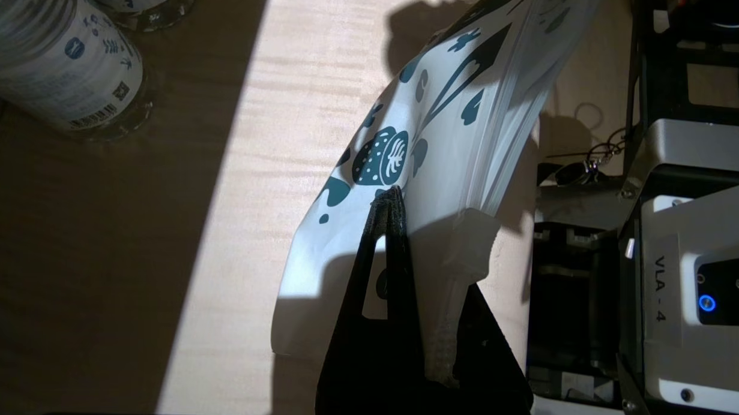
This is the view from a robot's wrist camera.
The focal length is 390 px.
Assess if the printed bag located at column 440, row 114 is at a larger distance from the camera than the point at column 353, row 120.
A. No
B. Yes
A
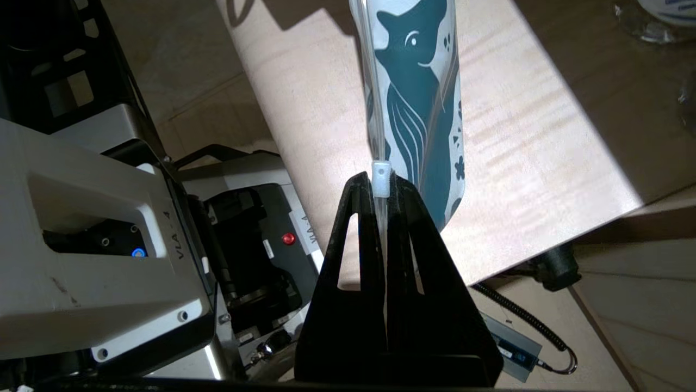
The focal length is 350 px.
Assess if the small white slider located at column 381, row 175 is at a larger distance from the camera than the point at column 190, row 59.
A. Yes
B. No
B
